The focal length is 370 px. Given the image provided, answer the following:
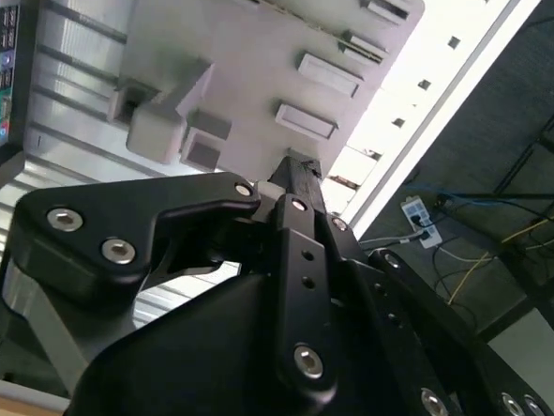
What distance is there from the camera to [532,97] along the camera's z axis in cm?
113.1

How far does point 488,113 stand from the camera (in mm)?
1162

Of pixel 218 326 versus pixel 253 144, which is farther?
pixel 253 144

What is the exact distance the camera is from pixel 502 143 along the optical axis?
1.212 metres

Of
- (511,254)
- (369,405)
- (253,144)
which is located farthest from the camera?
(511,254)

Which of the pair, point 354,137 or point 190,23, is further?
point 354,137

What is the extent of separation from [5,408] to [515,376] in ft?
3.634

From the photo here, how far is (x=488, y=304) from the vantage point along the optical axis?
1630 millimetres

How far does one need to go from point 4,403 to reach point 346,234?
108.3 cm

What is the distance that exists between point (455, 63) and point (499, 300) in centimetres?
160.8

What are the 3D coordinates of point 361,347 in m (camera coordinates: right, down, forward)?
(0.019, 0.031, 0.083)

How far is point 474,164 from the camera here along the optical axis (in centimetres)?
125.6

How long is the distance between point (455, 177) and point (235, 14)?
1.182 metres

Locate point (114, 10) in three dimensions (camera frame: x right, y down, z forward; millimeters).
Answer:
(-136, -165, 302)

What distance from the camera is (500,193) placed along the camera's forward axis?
119.8cm

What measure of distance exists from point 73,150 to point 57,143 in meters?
0.017

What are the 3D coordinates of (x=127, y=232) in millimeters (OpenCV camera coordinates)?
(-31, 5, 76)

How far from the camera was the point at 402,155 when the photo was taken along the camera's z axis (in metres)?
0.375

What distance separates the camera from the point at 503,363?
0.309ft

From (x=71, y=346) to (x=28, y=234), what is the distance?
2.2 cm

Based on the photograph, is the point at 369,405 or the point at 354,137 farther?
the point at 354,137

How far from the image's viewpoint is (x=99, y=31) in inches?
12.25

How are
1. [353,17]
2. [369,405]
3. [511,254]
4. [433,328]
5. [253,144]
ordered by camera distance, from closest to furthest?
[369,405] < [433,328] < [353,17] < [253,144] < [511,254]
